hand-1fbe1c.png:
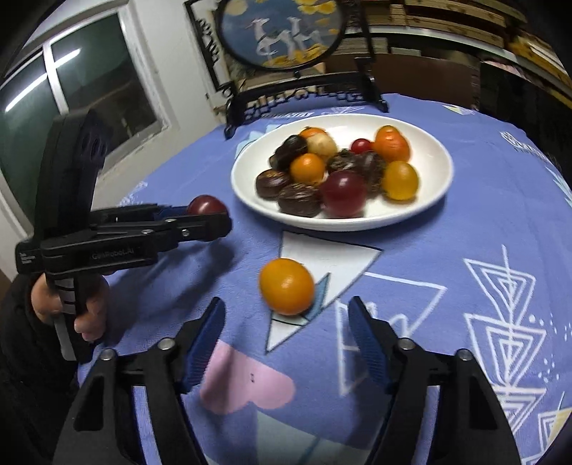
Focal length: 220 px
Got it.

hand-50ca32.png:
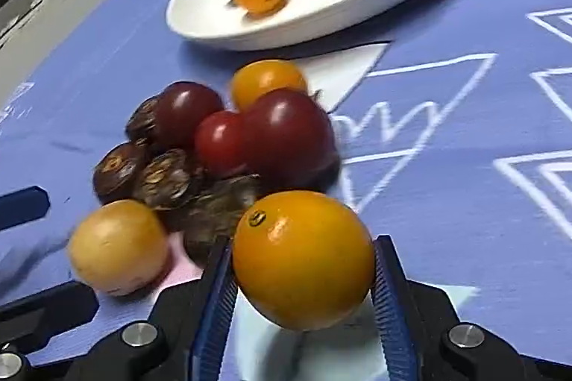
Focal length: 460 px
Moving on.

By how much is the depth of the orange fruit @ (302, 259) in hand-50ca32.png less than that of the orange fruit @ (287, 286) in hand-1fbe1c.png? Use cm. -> 2.9 centimetres
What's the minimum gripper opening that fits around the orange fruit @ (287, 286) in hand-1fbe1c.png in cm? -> roughly 3.6 centimetres
